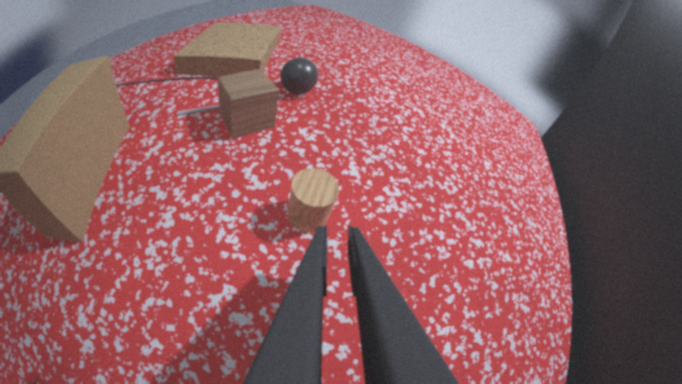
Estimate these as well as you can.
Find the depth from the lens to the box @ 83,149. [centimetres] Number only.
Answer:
10.4
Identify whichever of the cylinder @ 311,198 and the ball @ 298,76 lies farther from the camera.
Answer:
ball
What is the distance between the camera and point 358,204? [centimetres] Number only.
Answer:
18.9
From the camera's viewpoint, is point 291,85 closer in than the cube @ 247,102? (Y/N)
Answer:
N
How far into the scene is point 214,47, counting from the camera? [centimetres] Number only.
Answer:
24.1
